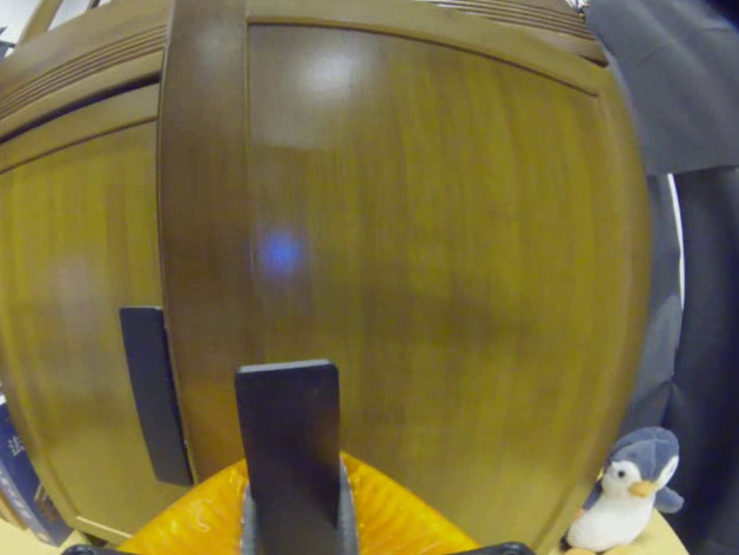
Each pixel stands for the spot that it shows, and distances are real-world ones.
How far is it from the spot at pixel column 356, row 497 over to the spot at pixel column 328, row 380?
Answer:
approximately 4.2 centimetres
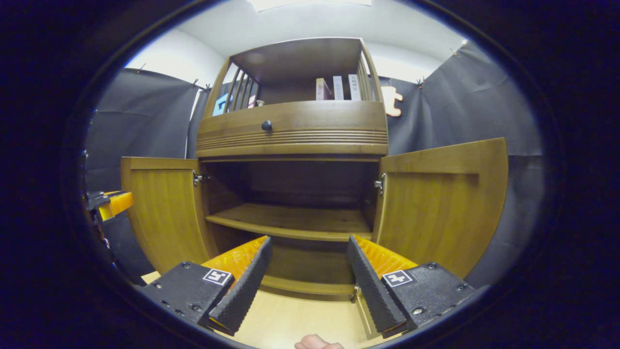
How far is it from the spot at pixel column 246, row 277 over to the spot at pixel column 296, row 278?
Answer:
approximately 51.0 centimetres
